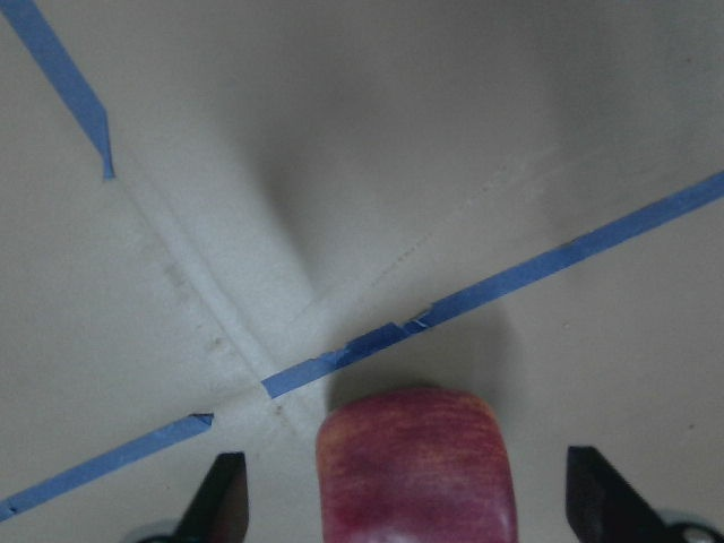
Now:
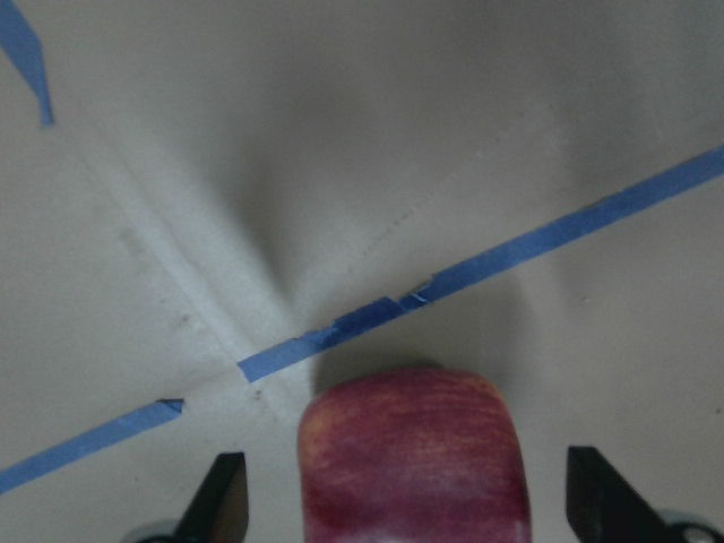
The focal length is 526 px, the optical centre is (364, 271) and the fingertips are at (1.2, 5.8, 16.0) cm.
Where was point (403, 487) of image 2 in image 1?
[407, 491]
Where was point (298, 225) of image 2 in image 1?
[316, 260]
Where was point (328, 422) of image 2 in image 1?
[343, 435]
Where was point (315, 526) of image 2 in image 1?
[333, 524]
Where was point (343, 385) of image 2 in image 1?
[354, 402]
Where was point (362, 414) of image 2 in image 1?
[372, 428]
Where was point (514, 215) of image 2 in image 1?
[500, 252]
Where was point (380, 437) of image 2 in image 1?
[388, 448]
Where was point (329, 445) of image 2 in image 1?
[344, 455]
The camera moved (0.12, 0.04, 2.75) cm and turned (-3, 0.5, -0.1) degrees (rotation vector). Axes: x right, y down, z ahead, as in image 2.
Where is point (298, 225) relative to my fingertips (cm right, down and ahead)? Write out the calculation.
In image 1: (316, 260)
Lens distortion: small
With the camera's turn undone = (316, 260) rotated by (3, -0.5, 0.1) degrees = (311, 232)
Disparity in x = 311 - 298 = 13 px
Pixels from centre = 311 - 364 = -53 px
Depth = (focal length · move right - pixels from centre · move ahead) / disparity = (526 · 0.12 - (-53) · 2.75) / 13 = (63.12 - (-145.75)) / 13 = 208.87 / 13 = 16.1 cm
Right of the camera = (x - centre x) · depth / focal length = (298 - 364) · 16.1 / 526 = -2.0 cm
Down from the camera = (y - centre y) · depth / focal length = (225 - 271) · 16.1 / 526 = -1.4 cm
From the fingertips = (right, down, depth) - fingertips = (-2.0, -1.4, 16.1) - (1.2, 5.8, 16.0) = (-3.2, -7.2, 0.1) cm
If I closed now, would that point be between the fingertips? no
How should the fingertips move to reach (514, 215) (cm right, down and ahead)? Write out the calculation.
In image 1: (500, 252)
Lens distortion: small
With the camera's turn undone = (500, 252) rotated by (3, -0.5, 0.1) degrees = (496, 225)
Disparity in x = 496 - 514 = -18 px
Pixels from centre = 496 - 364 = 132 px
Depth = (focal length · move right - pixels from centre · move ahead) / disparity = (526 · 0.12 - 132 · 2.75) / (-18) = (63.12 - 363) / (-18) = -299.88 / (-18) = 16.7 cm
Right of the camera = (x - centre x) · depth / focal length = (514 - 364) · 16.7 / 526 = 4.8 cm
Down from the camera = (y - centre y) · depth / focal length = (215 - 271) · 16.7 / 526 = -1.8 cm
From the fingertips = (right, down, depth) - fingertips = (4.8, -1.8, 16.7) - (1.2, 5.8, 16.0) = (3.6, -7.6, 0.7) cm
If I closed now, would that point be between the fingertips? no
